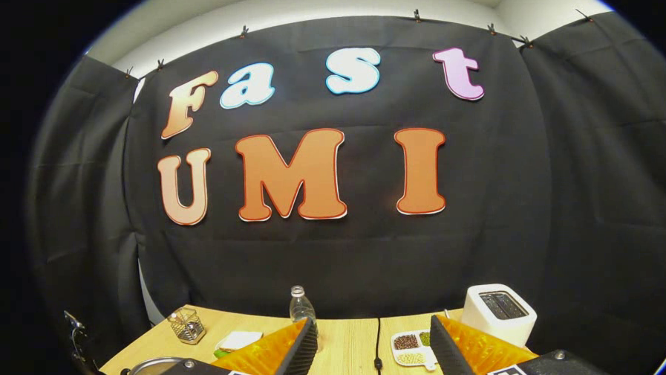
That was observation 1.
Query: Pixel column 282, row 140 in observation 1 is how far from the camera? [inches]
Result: about 29.2 inches
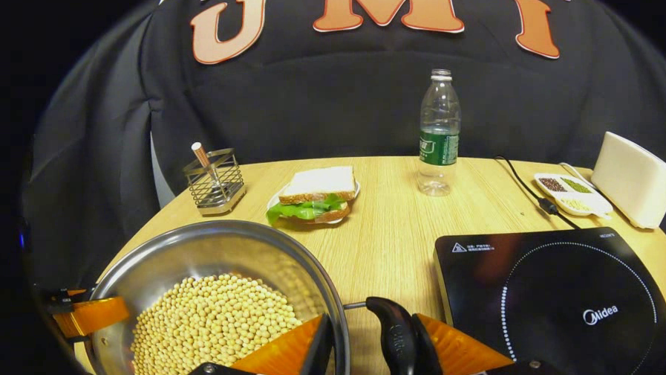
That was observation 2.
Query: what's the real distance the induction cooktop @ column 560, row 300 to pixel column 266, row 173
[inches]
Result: about 22.6 inches
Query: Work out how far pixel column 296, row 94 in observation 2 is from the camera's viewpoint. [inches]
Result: about 21.5 inches
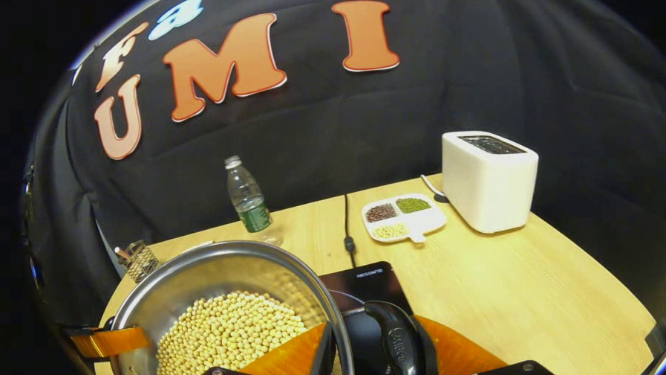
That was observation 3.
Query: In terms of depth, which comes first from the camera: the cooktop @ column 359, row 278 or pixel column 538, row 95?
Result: the cooktop @ column 359, row 278
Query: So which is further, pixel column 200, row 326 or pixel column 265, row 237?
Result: pixel column 265, row 237
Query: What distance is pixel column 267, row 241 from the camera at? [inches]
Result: about 18.9 inches
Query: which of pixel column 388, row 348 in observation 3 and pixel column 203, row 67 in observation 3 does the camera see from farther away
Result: pixel column 203, row 67 in observation 3
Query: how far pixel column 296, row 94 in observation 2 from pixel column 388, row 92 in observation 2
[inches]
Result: about 8.7 inches
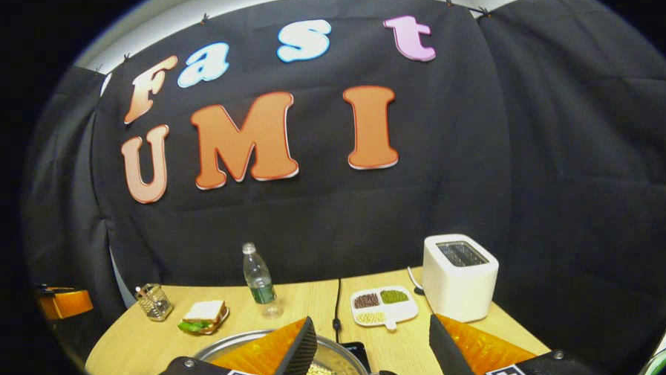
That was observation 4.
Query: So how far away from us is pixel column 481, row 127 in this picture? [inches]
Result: about 27.8 inches
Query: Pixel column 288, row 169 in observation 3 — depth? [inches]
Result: about 25.8 inches
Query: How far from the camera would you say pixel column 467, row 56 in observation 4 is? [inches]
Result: about 27.3 inches
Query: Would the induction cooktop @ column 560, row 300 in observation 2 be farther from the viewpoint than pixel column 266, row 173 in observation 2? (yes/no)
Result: no
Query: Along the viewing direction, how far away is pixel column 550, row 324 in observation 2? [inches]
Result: about 3.4 inches
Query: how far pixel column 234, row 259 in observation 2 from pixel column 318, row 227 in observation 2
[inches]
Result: about 5.4 inches
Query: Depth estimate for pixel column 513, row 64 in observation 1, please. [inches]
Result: about 25.8 inches
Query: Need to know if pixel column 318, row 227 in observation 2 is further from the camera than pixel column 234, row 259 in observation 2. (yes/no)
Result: yes
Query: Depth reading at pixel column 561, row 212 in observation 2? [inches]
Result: about 10.1 inches
